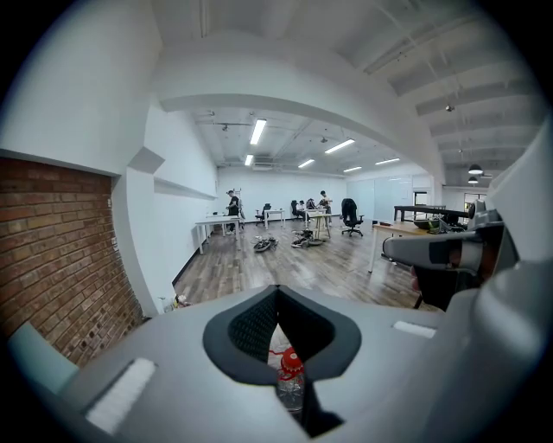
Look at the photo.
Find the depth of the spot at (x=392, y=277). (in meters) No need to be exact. 1.4
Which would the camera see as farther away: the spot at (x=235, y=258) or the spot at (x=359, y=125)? spot at (x=235, y=258)
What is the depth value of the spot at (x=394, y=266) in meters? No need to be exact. 1.6
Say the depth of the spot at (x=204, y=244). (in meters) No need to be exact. 3.3
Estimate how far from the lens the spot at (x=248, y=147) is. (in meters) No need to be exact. 4.5
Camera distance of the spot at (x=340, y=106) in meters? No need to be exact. 1.2
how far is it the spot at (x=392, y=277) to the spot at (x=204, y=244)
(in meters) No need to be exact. 4.2
